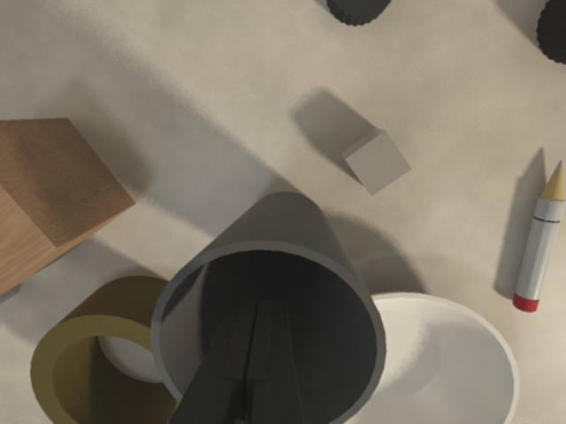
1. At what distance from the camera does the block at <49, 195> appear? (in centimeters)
around 16.8 centimeters
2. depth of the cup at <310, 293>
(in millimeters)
around 196 millimeters
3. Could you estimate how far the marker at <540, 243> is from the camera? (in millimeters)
around 205 millimeters
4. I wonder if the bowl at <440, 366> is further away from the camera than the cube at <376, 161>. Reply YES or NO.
YES
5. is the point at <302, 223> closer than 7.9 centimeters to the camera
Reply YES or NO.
NO
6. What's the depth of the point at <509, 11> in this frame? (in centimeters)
around 18.3 centimeters
